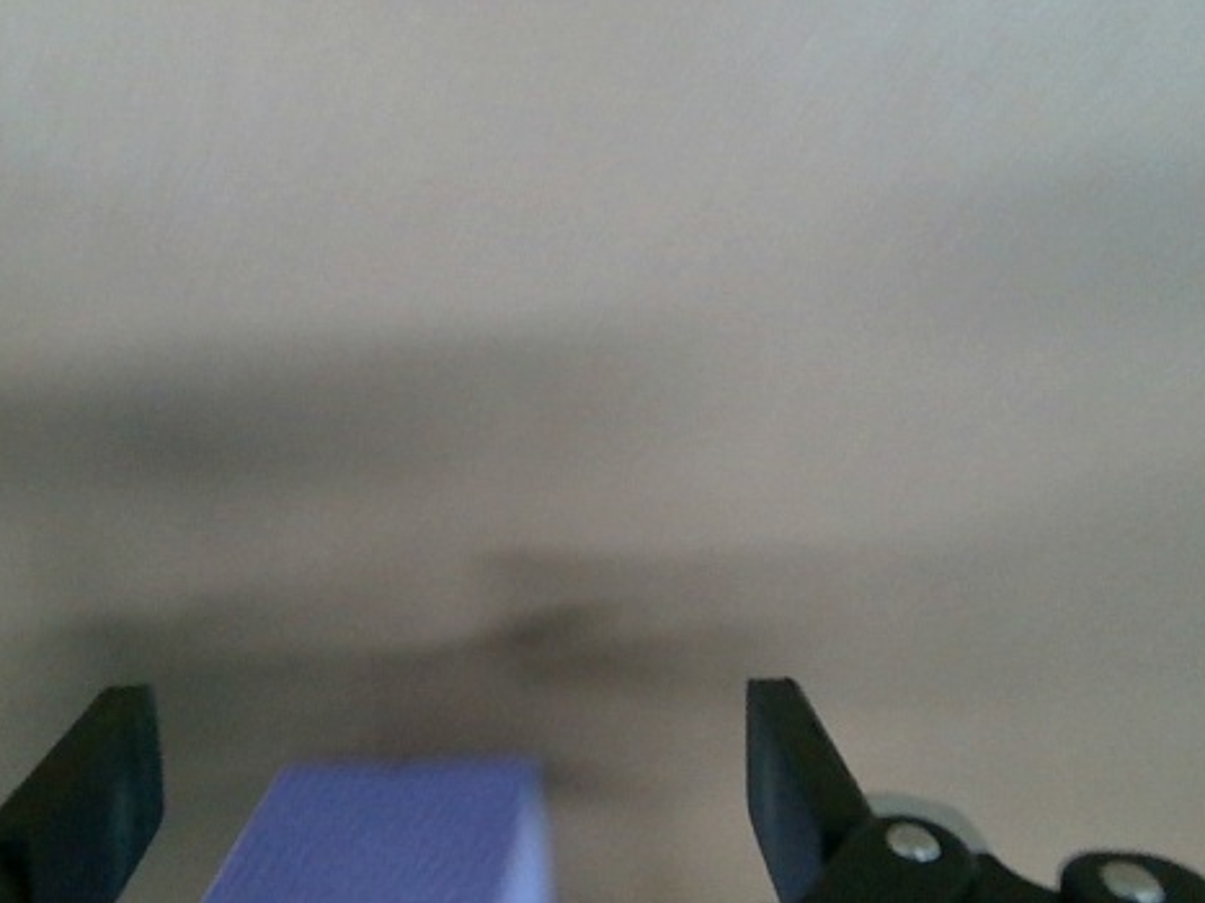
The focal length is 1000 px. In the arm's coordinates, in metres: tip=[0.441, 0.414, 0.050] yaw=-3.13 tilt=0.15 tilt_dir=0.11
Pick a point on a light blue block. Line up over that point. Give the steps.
Light blue block: at (357, 855)
Spot straight below the gripper: (504, 578)
Offset right in the picture ≈ -0.017 m
Offset up in the picture ≈ -0.030 m
Picture right, in the arm's axes = (cos(yaw), sin(yaw)) = (cos(-3.13), sin(-3.13)) = (-1.000, -0.012)
Picture up, in the arm's axes = (-sin(yaw), cos(yaw)) = (0.012, -1.000)
Move = offset right · picture right + offset up · picture up = -0.017 · (-1.000, -0.012) + (-0.030) · (0.012, -1.000) = (0.017, 0.030) m
Target = tip + move = (0.441, 0.414) + (0.017, 0.030) = (0.458, 0.444) m
Distance to move = √(0.017² + 0.030²) = 0.034 m
Lined up to begin with (within 0.02 m)? 0.034 ≥ 0.02, so no
